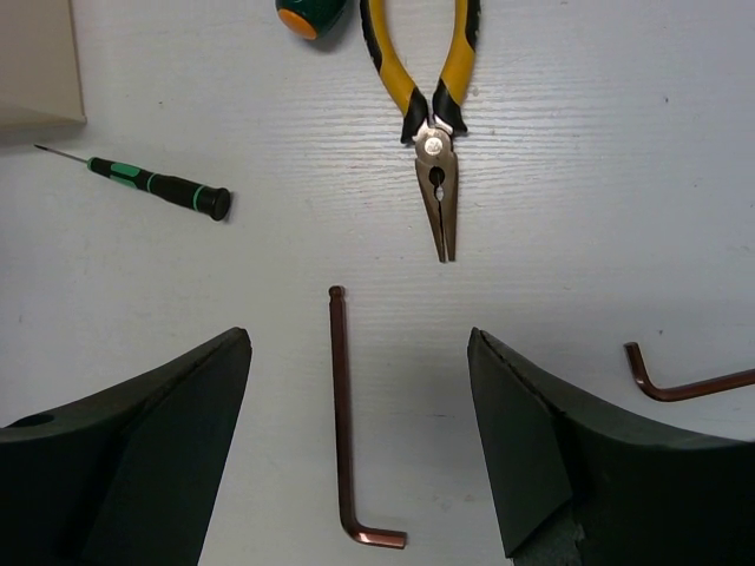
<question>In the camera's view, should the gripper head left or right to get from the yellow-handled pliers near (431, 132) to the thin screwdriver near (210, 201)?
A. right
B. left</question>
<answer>B</answer>
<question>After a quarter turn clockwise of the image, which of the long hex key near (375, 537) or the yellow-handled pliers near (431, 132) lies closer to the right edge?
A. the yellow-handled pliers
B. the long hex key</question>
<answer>A</answer>
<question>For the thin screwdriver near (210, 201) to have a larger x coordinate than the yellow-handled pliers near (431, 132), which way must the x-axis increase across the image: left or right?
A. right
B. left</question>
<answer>B</answer>
